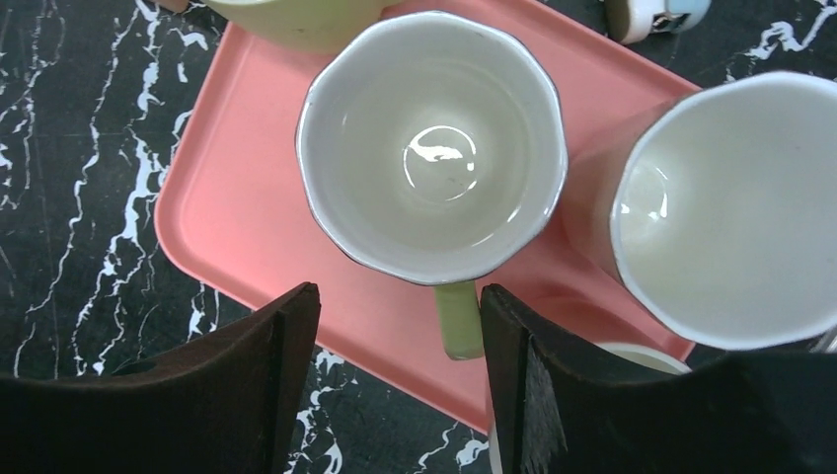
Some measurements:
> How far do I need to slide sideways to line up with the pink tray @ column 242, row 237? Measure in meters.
0.098m to the left.
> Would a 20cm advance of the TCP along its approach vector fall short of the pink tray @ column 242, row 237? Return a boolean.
false
